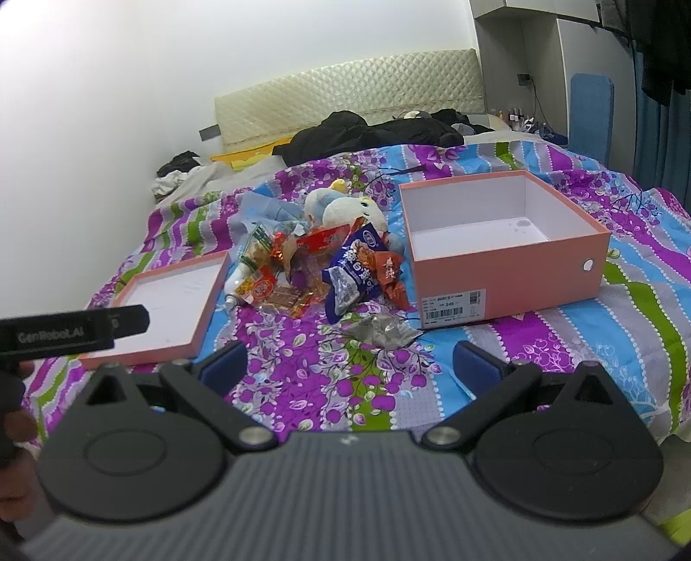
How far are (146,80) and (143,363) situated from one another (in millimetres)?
2250

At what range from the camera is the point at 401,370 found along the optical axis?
387mm

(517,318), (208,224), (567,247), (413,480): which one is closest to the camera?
(413,480)

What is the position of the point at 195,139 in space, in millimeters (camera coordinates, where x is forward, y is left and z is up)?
(2077, 1167, 964)

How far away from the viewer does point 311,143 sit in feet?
3.775

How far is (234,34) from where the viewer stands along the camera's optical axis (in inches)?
66.68

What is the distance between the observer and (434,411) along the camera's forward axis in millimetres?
325

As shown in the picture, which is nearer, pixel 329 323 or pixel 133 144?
pixel 329 323

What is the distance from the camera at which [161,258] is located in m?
0.892

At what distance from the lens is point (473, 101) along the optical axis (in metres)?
1.852

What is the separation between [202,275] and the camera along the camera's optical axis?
747 millimetres

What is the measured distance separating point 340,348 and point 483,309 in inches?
8.36

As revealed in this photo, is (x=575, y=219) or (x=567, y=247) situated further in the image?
(x=575, y=219)

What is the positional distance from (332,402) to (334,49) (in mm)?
2151

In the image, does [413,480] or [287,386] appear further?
[287,386]

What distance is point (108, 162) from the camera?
1377 mm

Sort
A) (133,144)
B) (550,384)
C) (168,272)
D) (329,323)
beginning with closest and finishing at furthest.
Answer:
1. (550,384)
2. (329,323)
3. (168,272)
4. (133,144)

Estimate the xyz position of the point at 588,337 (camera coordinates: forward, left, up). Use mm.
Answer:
(345, -328, -98)

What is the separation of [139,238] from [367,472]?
6.837ft

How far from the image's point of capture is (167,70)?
5.821 feet

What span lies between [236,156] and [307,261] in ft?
5.448

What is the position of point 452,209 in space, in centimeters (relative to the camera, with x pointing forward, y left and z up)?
(70.2, -23.2, 13.2)

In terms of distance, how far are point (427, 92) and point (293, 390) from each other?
2034 mm
